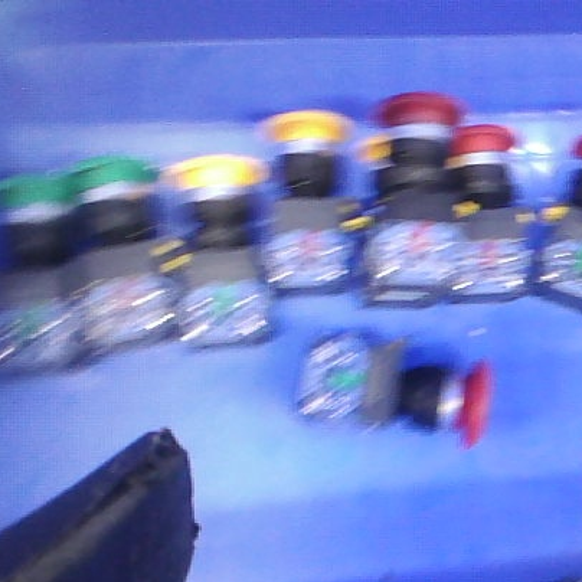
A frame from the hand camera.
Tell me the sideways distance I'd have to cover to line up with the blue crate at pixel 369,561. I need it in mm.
left: 7
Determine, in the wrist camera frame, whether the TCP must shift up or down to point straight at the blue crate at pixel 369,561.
down
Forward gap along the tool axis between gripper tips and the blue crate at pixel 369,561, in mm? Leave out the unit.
142
